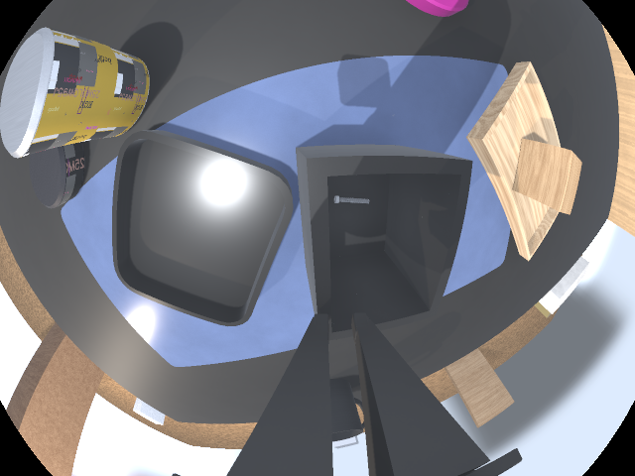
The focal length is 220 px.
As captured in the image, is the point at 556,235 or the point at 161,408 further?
the point at 161,408

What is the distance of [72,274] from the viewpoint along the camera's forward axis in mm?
168

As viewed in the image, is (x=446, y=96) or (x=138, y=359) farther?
(x=138, y=359)

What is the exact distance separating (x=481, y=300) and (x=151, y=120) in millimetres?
492

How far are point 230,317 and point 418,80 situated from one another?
285 millimetres

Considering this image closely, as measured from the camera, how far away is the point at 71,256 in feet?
0.519

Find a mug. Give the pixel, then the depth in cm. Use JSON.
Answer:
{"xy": [344, 411], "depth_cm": 26.3}

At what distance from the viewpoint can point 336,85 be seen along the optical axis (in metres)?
0.142

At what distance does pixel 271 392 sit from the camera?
31.8cm

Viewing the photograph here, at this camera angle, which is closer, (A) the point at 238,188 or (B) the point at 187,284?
(A) the point at 238,188

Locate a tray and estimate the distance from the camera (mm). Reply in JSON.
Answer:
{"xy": [195, 225], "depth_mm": 171}

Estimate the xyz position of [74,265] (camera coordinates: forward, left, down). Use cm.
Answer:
(16.4, 32.0, 3.6)

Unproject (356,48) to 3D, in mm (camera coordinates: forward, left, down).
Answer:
(128, -31, -150)

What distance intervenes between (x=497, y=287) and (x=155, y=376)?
25.06 inches

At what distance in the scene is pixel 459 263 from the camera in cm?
24.2

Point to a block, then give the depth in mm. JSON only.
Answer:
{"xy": [547, 175], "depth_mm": 145}

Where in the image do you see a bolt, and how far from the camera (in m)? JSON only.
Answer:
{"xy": [353, 200], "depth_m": 0.178}

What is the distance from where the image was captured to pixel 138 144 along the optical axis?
0.126m

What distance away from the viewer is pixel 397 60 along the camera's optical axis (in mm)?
135

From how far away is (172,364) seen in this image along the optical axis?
25.9 cm

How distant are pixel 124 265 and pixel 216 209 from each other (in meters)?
0.125

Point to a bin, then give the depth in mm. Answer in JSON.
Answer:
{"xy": [380, 234], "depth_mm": 201}
